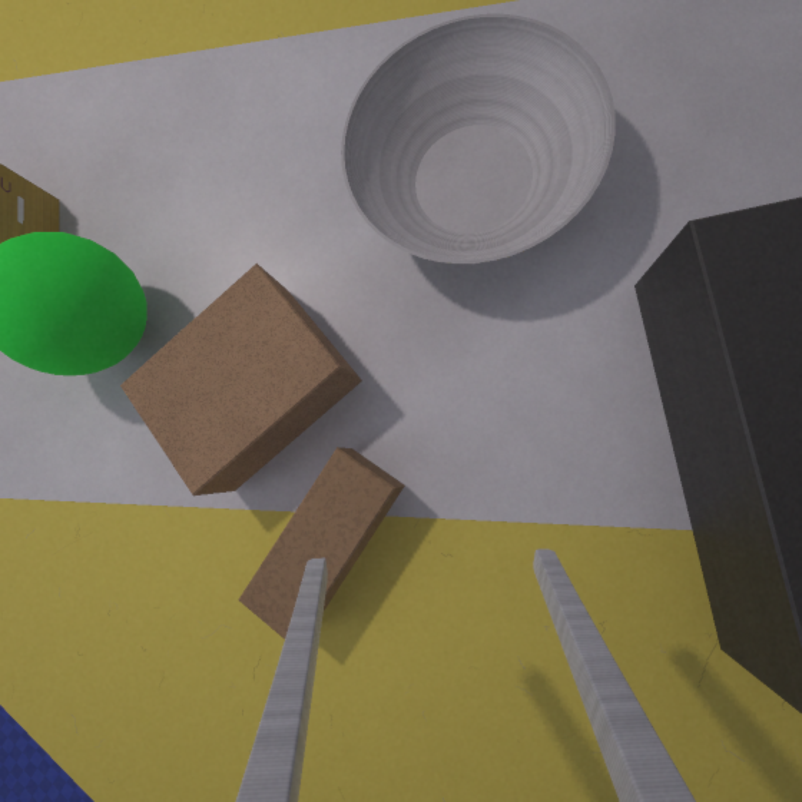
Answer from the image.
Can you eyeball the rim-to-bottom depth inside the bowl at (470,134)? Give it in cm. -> Roughly 3.0 centimeters
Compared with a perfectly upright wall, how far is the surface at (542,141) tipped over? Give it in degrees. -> Roughly 50 deg
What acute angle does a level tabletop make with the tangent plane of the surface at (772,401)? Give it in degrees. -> Roughly 0 deg
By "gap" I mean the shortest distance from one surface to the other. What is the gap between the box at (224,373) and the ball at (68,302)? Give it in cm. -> Roughly 1.8 centimeters
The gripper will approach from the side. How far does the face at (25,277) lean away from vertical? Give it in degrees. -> Roughly 67 deg
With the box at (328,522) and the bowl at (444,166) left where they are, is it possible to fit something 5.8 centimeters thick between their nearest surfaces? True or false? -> True
